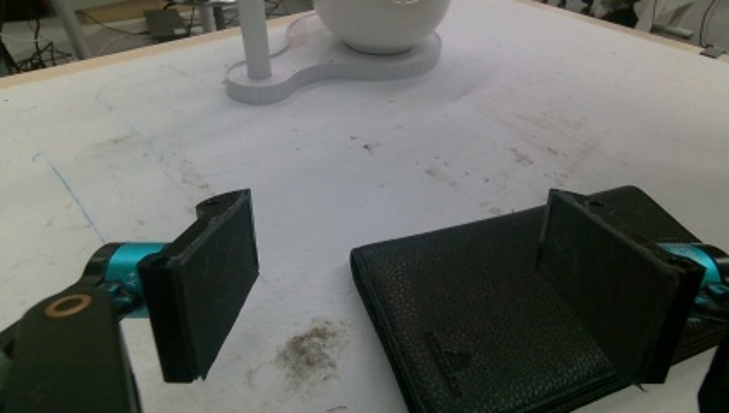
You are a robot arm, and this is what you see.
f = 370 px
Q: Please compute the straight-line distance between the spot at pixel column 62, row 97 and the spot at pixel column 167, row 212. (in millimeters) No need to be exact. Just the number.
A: 183
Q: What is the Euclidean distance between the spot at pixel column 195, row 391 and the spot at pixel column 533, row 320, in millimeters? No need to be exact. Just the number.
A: 140
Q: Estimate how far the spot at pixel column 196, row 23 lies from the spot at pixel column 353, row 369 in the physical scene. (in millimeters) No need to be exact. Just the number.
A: 2176
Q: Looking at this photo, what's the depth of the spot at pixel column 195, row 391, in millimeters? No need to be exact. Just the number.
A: 142
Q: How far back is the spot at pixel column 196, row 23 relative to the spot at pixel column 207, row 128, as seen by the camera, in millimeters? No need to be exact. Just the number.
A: 1613
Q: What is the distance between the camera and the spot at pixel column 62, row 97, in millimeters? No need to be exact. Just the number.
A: 299
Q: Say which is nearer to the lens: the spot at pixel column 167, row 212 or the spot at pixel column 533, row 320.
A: spot at pixel column 533, row 320
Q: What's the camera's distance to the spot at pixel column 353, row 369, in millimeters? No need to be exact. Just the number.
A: 153
